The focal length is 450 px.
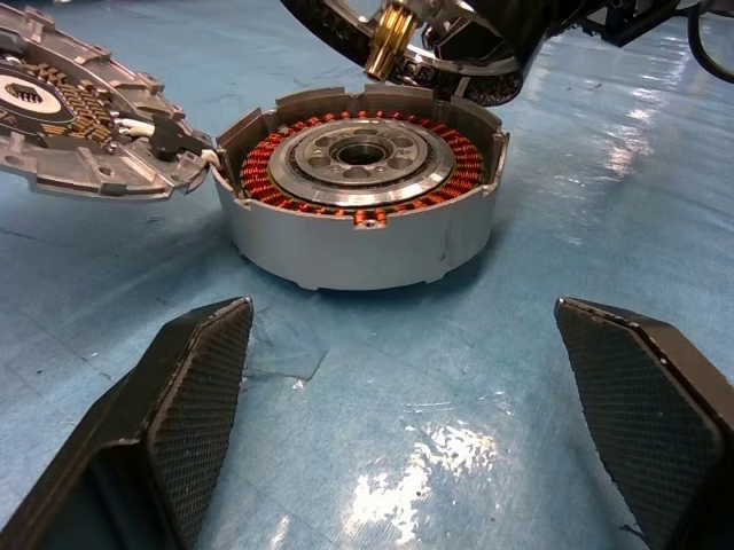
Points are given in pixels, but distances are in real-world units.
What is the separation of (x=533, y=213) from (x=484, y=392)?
93mm

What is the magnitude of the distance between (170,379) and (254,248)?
0.071 metres

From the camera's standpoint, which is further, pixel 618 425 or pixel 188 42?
pixel 188 42

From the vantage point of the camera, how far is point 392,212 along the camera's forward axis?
0.410 ft

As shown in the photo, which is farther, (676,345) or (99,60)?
(99,60)

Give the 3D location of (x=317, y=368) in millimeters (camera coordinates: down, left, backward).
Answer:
(23, 13, -118)

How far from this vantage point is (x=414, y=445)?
10.4 cm

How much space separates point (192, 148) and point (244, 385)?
7.2 centimetres

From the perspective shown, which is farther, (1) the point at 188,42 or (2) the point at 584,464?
(1) the point at 188,42

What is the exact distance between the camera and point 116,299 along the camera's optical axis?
134 millimetres

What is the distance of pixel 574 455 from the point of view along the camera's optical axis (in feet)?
0.333

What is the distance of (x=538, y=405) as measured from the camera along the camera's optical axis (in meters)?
0.112

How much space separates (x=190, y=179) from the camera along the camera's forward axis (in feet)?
0.414

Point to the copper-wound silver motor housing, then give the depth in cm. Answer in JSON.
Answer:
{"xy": [361, 195], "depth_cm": 12.9}

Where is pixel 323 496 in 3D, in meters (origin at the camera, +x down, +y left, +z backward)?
(0.045, 0.009, -0.093)

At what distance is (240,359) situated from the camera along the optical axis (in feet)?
0.314

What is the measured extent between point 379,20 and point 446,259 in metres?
0.083

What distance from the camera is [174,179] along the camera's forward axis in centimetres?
12.2
